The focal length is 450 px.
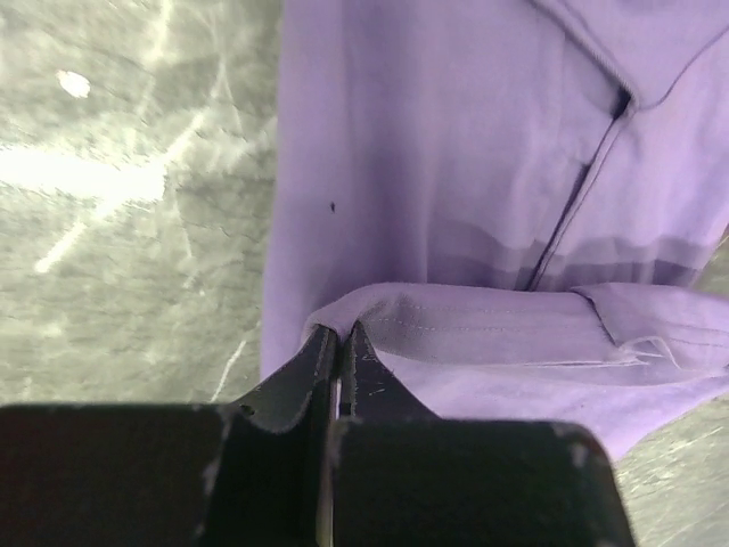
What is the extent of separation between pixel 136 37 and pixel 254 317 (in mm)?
106

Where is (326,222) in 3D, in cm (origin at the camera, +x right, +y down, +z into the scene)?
(-1.3, -1.9, 16.1)

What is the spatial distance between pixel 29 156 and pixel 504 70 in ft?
0.508

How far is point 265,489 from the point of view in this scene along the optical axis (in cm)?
5.0

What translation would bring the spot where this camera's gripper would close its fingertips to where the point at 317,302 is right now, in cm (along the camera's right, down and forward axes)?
(-1.2, -0.7, 2.6)

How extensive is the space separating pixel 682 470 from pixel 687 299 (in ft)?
0.911

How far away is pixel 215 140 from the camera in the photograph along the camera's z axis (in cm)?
14.6

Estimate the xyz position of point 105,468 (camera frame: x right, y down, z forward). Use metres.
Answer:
(-0.018, 0.013, 0.031)

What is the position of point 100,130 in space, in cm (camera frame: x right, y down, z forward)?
(-8.1, -4.5, 13.6)

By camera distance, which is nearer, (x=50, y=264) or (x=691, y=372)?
(x=50, y=264)

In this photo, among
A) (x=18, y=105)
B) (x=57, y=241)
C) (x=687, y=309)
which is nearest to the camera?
(x=18, y=105)

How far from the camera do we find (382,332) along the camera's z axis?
0.153 meters

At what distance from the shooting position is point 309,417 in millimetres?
73

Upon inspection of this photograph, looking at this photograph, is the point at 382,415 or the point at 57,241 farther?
the point at 57,241

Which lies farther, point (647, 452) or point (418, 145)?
point (647, 452)

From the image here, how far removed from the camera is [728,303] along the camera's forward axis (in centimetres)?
19.4

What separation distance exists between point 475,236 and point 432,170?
36 millimetres

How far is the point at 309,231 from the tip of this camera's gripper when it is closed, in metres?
0.038

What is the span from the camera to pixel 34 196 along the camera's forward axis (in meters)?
0.141

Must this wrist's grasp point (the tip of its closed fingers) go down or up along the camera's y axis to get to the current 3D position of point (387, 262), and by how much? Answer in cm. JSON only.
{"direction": "up", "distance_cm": 2.3}

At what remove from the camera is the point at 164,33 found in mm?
127

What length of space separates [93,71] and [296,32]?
60 millimetres

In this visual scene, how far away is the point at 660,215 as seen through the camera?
0.194 metres

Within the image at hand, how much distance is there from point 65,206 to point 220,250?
0.168 feet

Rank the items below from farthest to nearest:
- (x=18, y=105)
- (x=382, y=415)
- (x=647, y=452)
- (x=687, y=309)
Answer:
(x=647, y=452), (x=687, y=309), (x=18, y=105), (x=382, y=415)

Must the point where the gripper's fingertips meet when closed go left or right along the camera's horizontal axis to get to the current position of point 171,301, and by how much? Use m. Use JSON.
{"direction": "left", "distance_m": 0.069}

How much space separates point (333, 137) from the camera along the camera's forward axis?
148mm
